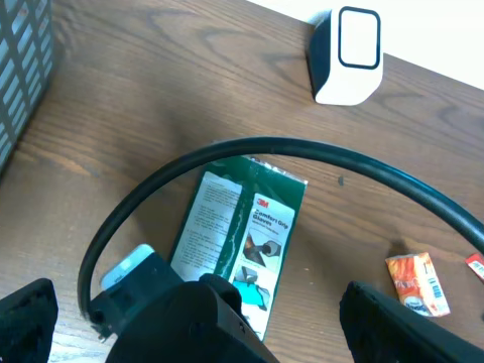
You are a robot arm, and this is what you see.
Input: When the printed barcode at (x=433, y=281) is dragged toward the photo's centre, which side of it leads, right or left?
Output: left
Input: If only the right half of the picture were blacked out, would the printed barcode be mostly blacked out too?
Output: yes
